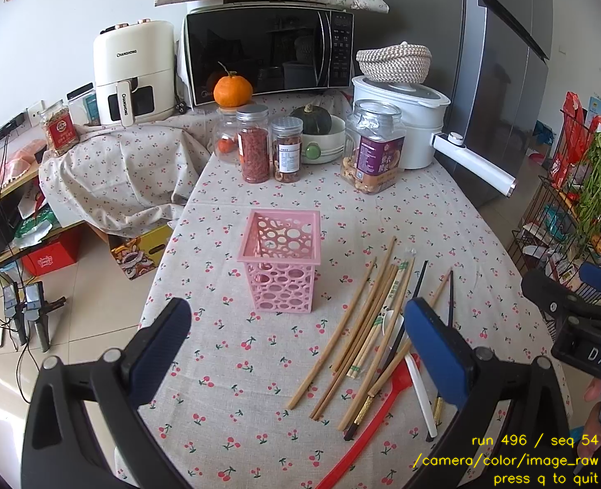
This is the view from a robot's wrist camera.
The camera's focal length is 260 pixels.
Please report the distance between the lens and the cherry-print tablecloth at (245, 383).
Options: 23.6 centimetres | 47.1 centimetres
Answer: 23.6 centimetres
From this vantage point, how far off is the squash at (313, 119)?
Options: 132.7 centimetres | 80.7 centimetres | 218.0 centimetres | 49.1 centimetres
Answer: 49.1 centimetres
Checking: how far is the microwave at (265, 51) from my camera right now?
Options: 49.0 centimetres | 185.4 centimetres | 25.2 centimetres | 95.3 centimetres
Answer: 49.0 centimetres
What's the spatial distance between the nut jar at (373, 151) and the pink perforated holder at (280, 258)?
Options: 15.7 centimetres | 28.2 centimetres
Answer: 28.2 centimetres
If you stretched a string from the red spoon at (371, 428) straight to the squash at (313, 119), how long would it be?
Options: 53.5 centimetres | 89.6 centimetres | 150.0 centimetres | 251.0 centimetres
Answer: 53.5 centimetres
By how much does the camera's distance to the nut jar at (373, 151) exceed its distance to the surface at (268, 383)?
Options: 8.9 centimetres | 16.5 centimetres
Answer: 16.5 centimetres
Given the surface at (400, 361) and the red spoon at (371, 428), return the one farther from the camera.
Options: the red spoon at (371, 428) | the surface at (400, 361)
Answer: the surface at (400, 361)
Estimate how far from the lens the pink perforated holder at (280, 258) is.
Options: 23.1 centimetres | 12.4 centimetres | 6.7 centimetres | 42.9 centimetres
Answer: 23.1 centimetres
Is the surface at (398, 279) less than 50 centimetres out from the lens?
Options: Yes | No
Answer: Yes
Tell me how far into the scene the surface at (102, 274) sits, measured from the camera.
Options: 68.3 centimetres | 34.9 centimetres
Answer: 68.3 centimetres
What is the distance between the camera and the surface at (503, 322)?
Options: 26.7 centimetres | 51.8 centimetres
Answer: 26.7 centimetres
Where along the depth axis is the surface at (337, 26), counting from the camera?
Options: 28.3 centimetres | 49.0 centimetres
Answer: 49.0 centimetres
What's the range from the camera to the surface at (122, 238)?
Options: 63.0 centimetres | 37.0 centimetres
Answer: 63.0 centimetres
